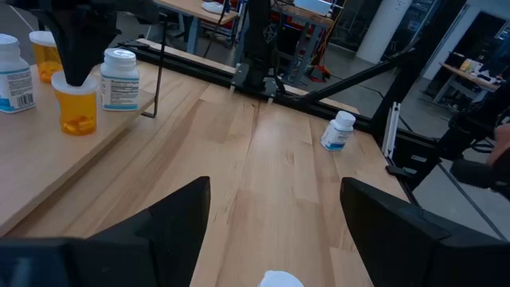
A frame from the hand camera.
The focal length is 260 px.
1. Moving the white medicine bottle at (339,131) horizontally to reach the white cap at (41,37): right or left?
left
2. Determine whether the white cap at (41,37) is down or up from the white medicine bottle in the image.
up
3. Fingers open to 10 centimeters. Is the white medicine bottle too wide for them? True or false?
false
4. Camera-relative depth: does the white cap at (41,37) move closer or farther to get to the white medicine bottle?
farther
